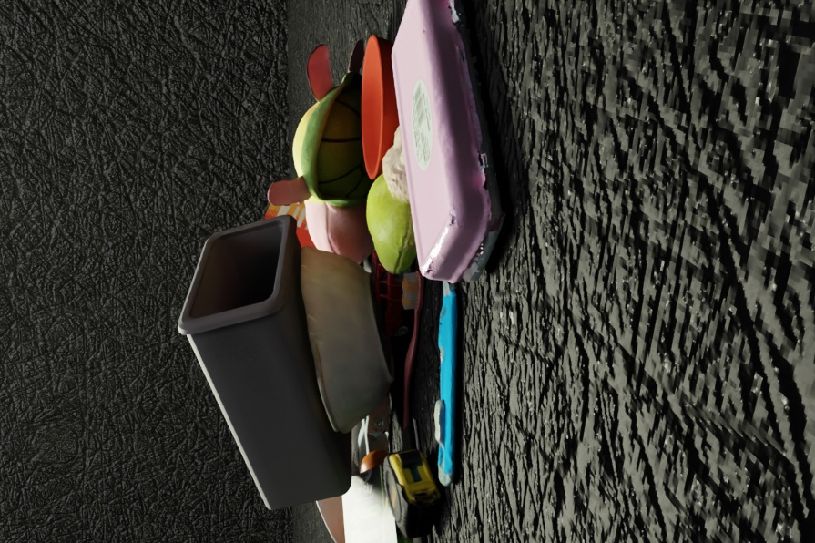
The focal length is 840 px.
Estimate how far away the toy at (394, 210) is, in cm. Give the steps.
Edges: (396, 131), (413, 266)
Real span ≈ 11.0 cm
Span in pixels = √((413 - 396)² + (266 - 131)²) = 136 px
Distance = focal length · real span / span in pixels = 840 · 11.0 / 136 = 67.9 cm
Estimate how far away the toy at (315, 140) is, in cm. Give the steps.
Edges: (315, 47), (324, 251)
Real span ≈ 21.5 cm
Span in pixels = √((324 - 315)² + (251 - 47)²) = 204 px
Distance = focal length · real span / span in pixels = 840 · 21.5 / 204 = 88.5 cm
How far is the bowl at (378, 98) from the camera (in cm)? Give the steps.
Edges: (371, 35), (375, 178)
Real span ≈ 12.5 cm
Span in pixels = √((375 - 371)² + (178 - 35)²) = 143 px
Distance = focal length · real span / span in pixels = 840 · 12.5 / 143 = 73.4 cm
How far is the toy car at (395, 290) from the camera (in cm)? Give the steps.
Edges: (377, 258), (382, 334)
Real span ≈ 7.0 cm
Span in pixels = √((382 - 377)² + (334 - 258)²) = 76 px
Distance = focal length · real span / span in pixels = 840 · 7.0 / 76 = 77.4 cm
